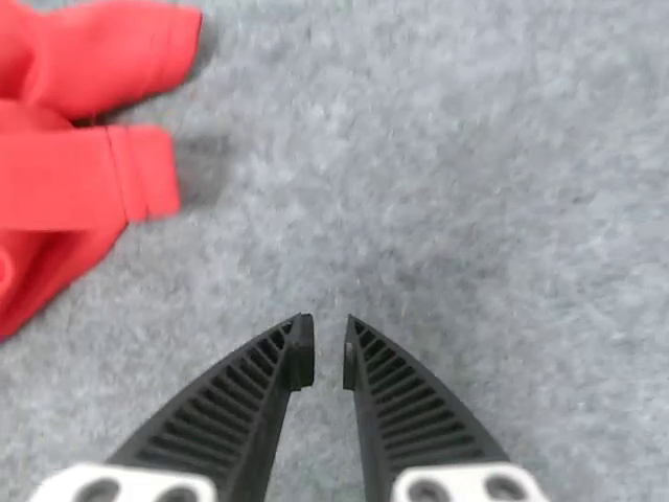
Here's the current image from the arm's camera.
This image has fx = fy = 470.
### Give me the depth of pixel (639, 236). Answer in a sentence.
From where the picture was taken, pixel (639, 236) is about 200mm away.

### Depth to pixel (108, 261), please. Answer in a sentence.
Seen from the camera, pixel (108, 261) lies at a depth of 189mm.

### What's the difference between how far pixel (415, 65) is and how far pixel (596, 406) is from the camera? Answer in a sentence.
Seen from the camera, pixel (415, 65) lies further off than pixel (596, 406) by about 42mm.

